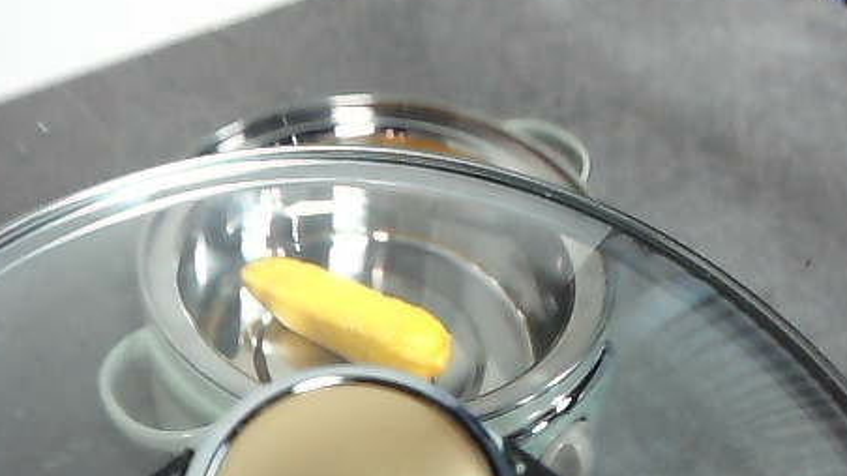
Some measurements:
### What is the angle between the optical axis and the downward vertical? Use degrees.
47°.

